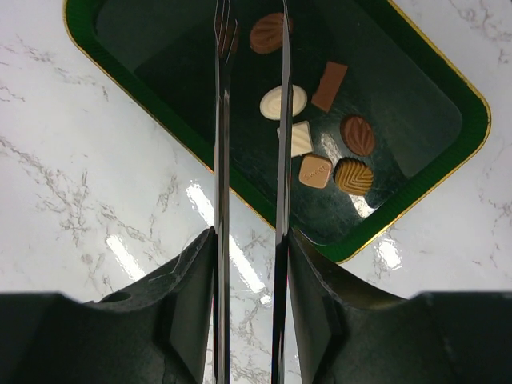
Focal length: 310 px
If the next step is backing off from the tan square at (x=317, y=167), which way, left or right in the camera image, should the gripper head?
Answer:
left
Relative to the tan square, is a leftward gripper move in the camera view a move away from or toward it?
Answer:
away from
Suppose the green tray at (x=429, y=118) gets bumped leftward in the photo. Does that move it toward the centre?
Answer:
yes
